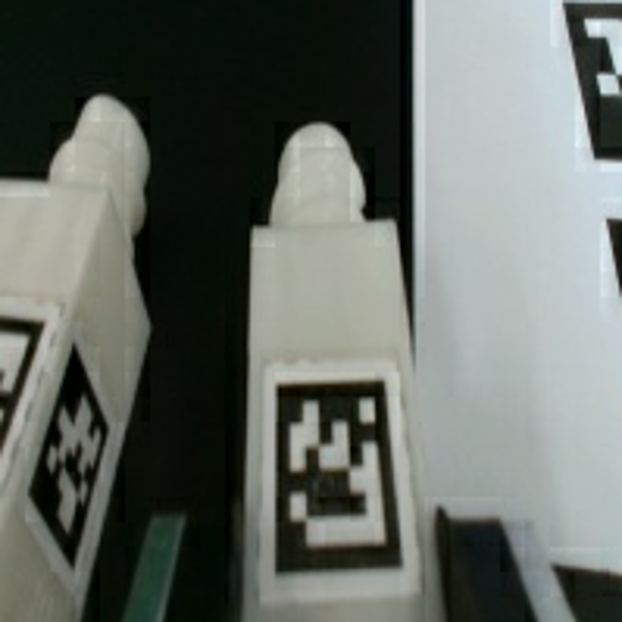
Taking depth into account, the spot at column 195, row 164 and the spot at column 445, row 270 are 80 millimetres apart.
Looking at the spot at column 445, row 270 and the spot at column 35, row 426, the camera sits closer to the spot at column 35, row 426.
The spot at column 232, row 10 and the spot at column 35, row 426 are 128 millimetres apart.
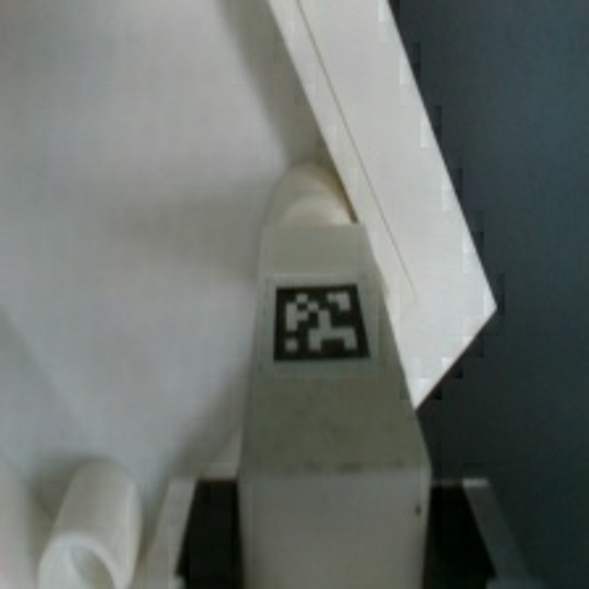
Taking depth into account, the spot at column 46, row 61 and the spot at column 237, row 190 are 70 millimetres apart.
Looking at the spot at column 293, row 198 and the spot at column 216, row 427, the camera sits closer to the spot at column 293, row 198.
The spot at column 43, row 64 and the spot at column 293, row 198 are 91 millimetres apart.
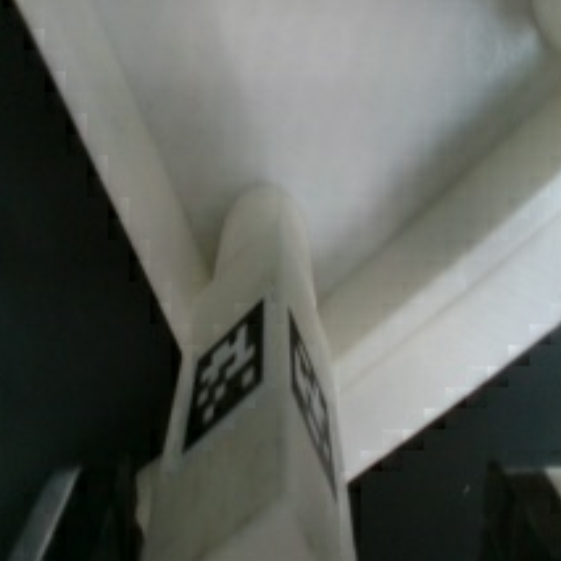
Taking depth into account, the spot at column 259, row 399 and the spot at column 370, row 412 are 69 millimetres apart.
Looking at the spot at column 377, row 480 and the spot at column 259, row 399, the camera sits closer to the spot at column 259, row 399.
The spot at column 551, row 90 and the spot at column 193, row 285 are 124 millimetres apart.
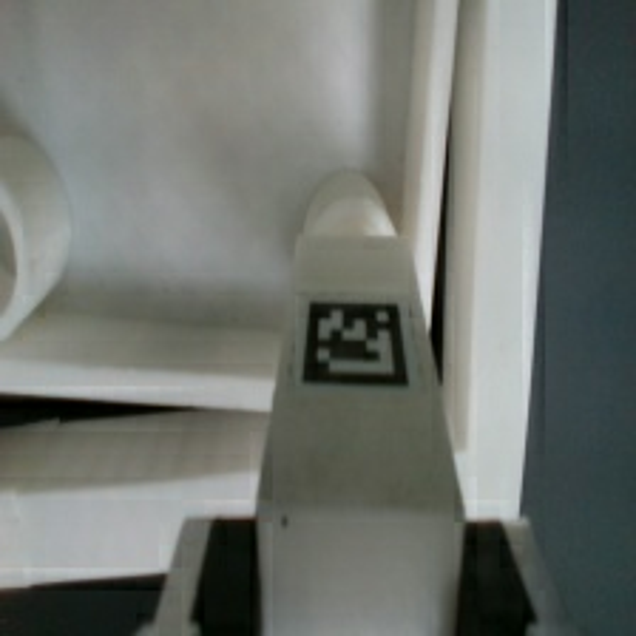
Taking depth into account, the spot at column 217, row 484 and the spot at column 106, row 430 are 43 millimetres apart.
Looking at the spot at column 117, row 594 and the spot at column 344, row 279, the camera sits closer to the spot at column 344, row 279.
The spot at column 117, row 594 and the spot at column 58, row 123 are 108 millimetres apart.
